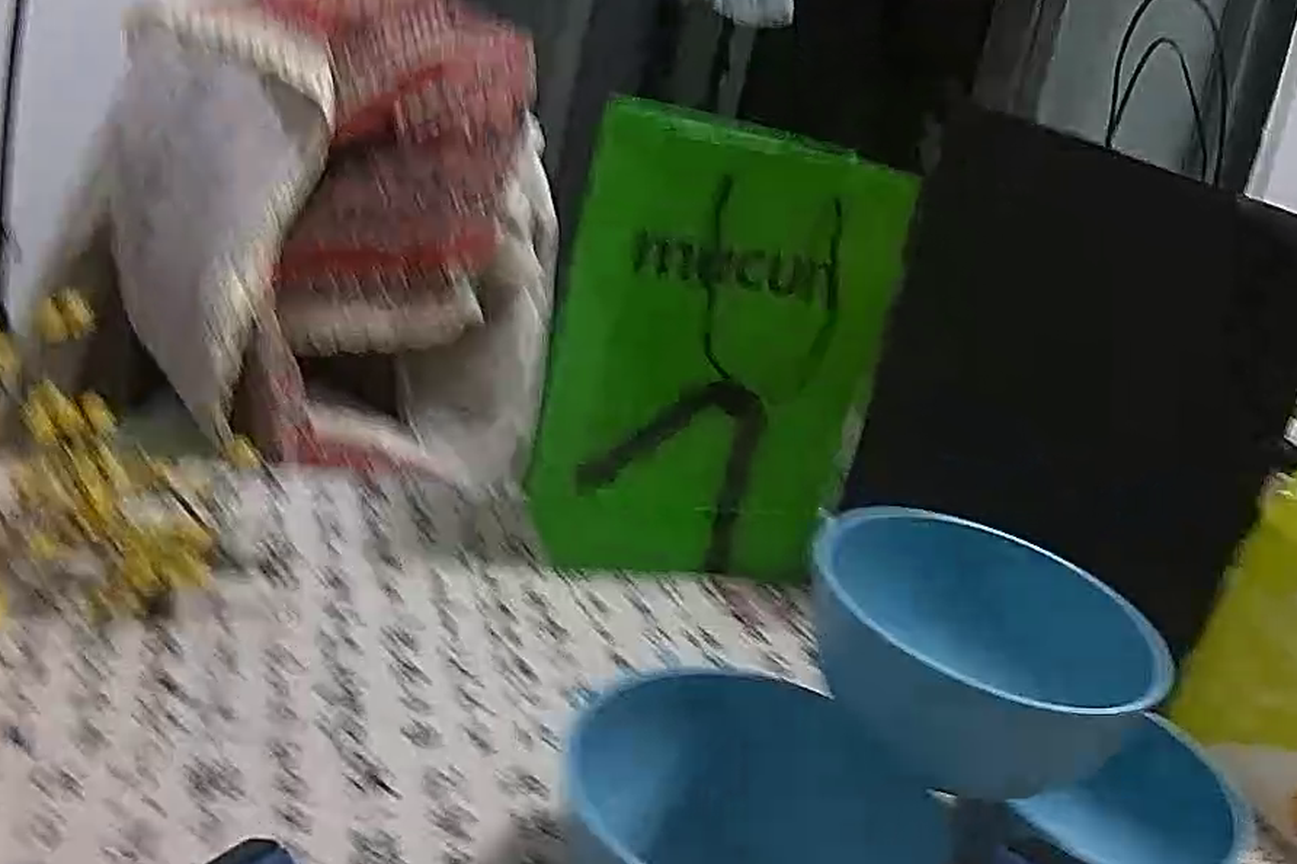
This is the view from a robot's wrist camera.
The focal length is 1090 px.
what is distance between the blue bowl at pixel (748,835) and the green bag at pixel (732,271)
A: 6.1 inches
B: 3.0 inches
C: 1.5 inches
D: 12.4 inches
D
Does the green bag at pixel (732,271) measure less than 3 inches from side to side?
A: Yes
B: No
B
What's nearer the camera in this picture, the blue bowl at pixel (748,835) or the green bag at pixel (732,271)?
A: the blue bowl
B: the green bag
A
